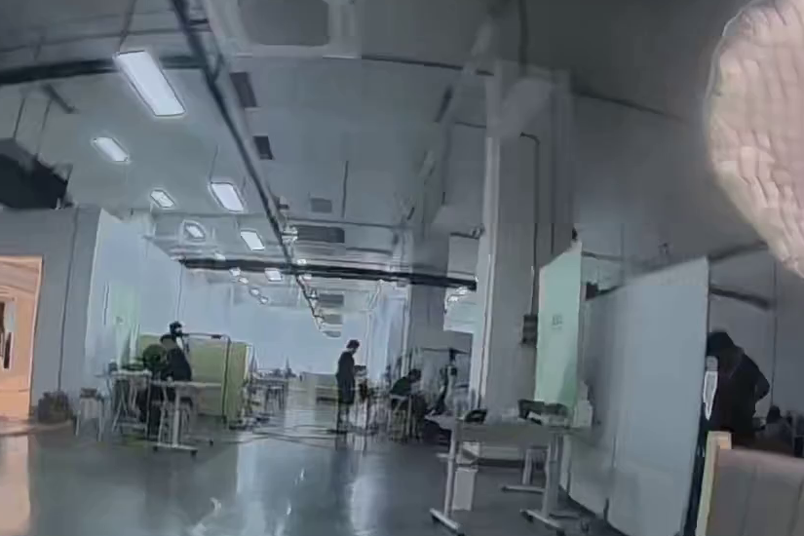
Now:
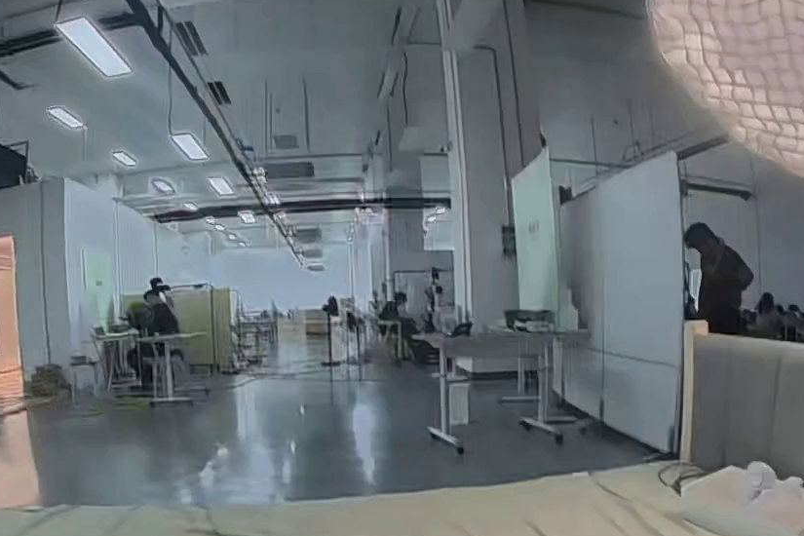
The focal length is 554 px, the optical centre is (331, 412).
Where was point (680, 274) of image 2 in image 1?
[698, 380]
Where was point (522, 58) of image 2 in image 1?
[563, 150]
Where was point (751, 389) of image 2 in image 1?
[771, 507]
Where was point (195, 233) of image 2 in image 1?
[219, 283]
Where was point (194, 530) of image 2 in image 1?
out of view
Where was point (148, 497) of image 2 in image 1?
out of view
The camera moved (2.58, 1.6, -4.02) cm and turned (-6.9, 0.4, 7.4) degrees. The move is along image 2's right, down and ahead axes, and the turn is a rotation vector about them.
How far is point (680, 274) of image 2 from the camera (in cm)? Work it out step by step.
In image 1: (698, 380)
Lens distortion: too large to triangulate
Depth by eye ≈ 260.0 cm
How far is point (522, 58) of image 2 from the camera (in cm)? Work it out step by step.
In image 1: (563, 150)
Lens distortion: too large to triangulate
Depth by eye ≈ 569.1 cm
